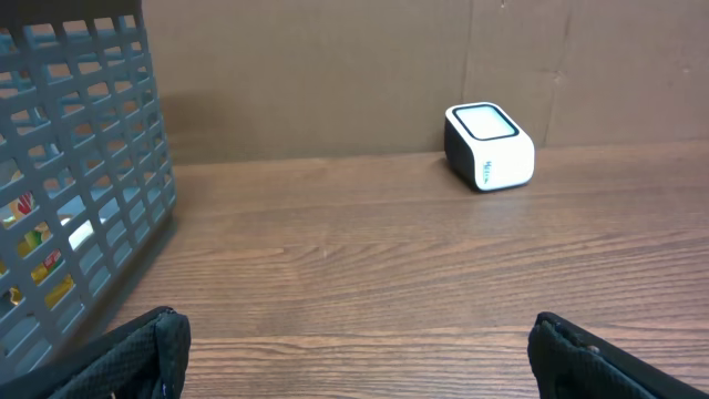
In the photo, the grey basket at (100, 166) is found to the left of the gripper.
Counting only the direction the gripper points, the grey basket at (100, 166) is ahead of the jaw tips by 20 centimeters.
